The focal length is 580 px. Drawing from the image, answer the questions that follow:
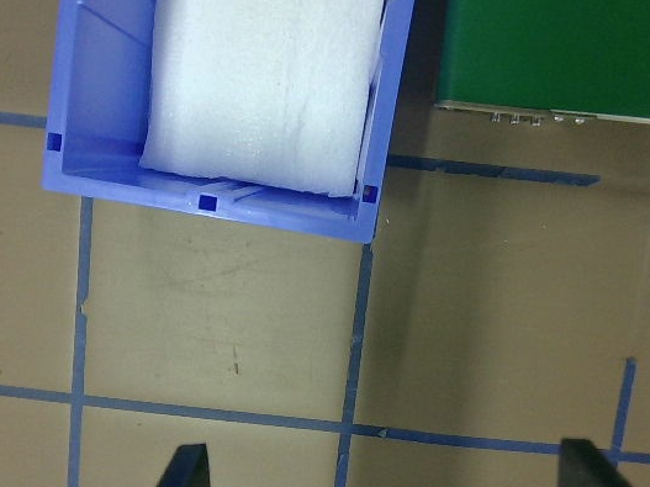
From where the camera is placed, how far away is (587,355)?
50.5 cm

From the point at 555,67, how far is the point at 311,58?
0.568 feet

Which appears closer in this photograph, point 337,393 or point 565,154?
point 565,154

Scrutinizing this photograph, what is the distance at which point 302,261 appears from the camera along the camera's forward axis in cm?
48.8

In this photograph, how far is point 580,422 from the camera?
51.3cm

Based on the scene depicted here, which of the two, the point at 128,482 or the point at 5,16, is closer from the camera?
the point at 5,16

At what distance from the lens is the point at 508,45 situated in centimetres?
39.4

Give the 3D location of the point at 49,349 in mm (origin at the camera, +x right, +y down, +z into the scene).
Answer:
(-241, 93, 511)

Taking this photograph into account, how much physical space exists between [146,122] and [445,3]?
250mm

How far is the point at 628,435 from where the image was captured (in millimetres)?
511

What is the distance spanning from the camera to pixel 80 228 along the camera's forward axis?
490 mm

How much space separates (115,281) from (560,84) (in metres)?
0.384

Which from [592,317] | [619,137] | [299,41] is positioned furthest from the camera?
[592,317]

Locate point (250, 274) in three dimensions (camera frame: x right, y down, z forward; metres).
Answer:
(-0.063, 0.026, 0.492)

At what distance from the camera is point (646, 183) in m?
0.471

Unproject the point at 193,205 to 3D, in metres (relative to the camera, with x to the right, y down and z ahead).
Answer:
(-0.080, -0.023, 0.353)

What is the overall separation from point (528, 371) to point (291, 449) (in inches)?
8.77

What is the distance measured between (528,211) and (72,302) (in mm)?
396

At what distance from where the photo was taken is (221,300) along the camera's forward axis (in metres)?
0.497

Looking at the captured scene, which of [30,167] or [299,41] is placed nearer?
[299,41]

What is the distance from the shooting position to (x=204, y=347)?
0.505 meters

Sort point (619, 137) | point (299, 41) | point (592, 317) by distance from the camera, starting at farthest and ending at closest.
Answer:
point (592, 317), point (619, 137), point (299, 41)

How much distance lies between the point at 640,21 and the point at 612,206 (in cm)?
15.2
